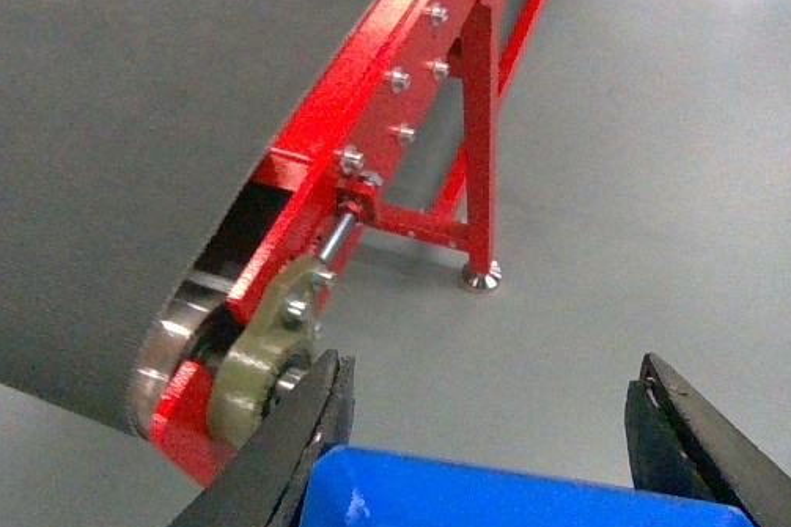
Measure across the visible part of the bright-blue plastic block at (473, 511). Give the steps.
Actual size ≈ 4.5 cm
Edge pixels: (304, 511), (738, 511)
Size in pixels = 738 − 304 = 434 px
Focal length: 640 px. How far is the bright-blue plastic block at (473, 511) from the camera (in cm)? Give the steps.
Depth = focal length × actual size ÷ size in pixels = 640 × 4.5 ÷ 434 = 6.6 cm
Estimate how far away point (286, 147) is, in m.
0.41
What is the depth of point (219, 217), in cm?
36.4
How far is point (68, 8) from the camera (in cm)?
52.1
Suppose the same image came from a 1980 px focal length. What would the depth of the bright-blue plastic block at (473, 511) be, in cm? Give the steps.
Depth = focal length × actual size ÷ size in pixels = 1980 × 4.5 ÷ 434 = 20.5 cm
